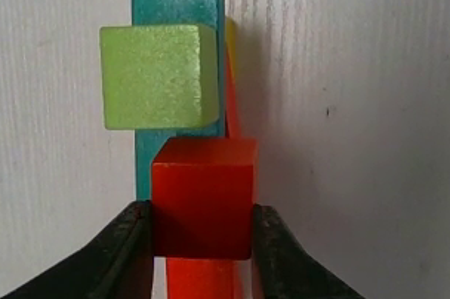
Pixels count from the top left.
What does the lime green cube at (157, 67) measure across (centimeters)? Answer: about 2.8 centimeters
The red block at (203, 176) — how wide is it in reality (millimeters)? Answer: about 25 millimeters
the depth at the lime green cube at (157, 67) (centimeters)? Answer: about 14.0 centimeters
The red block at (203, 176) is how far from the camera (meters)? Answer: about 0.143 meters
